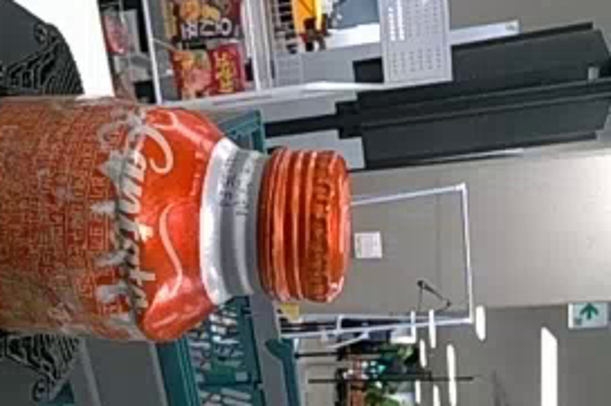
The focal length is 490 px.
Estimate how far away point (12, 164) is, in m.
0.122
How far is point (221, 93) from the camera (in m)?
1.489
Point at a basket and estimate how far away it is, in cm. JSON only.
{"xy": [230, 393], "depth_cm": 58.7}
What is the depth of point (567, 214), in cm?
211.8
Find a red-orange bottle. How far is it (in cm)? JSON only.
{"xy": [34, 214], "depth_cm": 11.7}
